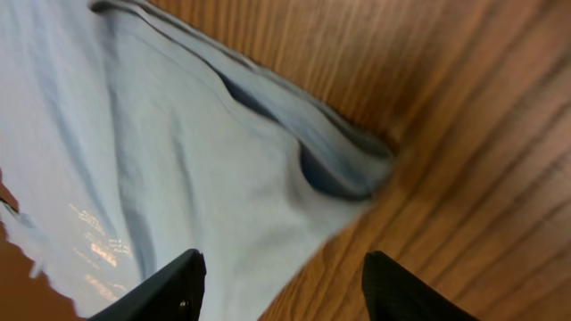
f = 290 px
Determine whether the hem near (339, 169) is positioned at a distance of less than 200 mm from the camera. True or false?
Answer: True
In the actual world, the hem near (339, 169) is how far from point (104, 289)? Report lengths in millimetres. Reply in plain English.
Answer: They're about 460 mm apart.
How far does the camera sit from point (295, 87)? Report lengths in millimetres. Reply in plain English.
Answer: 118 mm from the camera.
